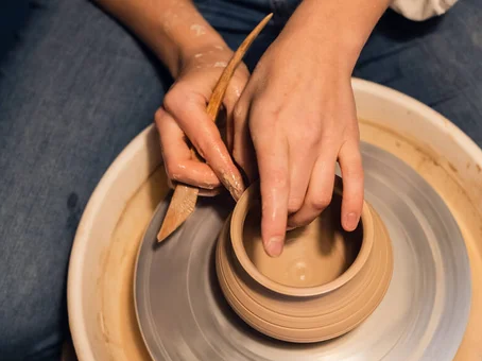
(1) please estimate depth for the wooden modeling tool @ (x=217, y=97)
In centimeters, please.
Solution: About 72.5cm
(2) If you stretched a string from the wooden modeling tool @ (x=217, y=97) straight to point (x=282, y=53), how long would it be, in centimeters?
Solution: About 6.7cm
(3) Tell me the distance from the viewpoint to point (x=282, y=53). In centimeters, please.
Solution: About 70.1cm
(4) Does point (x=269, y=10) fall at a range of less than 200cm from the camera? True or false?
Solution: True
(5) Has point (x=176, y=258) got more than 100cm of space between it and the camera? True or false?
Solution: False
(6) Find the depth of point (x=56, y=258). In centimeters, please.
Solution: About 79.4cm
